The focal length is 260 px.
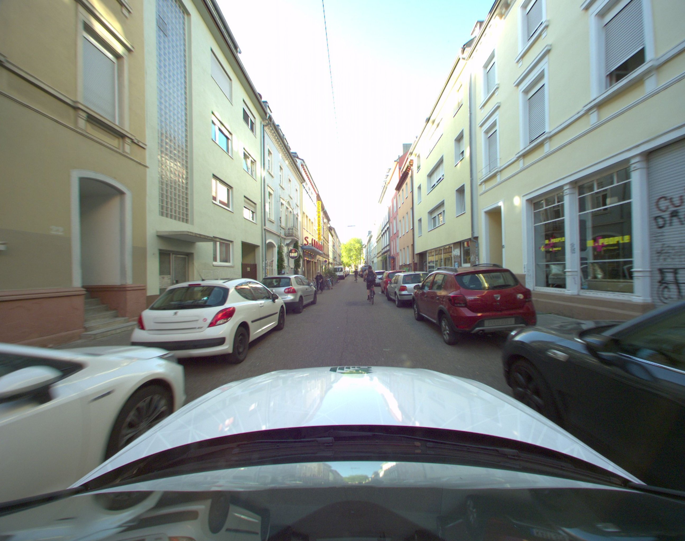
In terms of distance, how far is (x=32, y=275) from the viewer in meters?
4.89

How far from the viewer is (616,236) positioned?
5889 mm

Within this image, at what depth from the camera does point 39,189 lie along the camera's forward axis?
502 centimetres

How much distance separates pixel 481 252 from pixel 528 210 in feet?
10.4

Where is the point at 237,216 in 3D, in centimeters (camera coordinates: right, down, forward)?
(-587, -278, 1373)

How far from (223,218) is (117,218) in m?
5.38

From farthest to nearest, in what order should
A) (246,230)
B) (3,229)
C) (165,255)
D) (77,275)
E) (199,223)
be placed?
(246,230) → (199,223) → (165,255) → (77,275) → (3,229)

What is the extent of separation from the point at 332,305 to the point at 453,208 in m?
8.64

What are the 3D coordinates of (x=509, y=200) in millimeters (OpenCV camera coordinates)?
(5974, -2492, 9459)

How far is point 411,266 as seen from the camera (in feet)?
80.3

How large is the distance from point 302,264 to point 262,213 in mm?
13387

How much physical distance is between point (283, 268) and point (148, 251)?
43.6ft

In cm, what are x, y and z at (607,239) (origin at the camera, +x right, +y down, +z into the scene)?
(617, -68, 606)

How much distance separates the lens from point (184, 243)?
933 centimetres

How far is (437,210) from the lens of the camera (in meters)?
17.6

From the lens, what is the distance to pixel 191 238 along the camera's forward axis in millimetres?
8790

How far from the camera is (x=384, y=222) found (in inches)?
1846

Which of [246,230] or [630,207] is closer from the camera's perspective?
[630,207]

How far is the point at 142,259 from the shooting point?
7422 millimetres

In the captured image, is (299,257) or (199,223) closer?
(199,223)

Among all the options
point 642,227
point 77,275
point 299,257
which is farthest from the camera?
point 299,257

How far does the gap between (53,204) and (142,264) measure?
2.47 meters
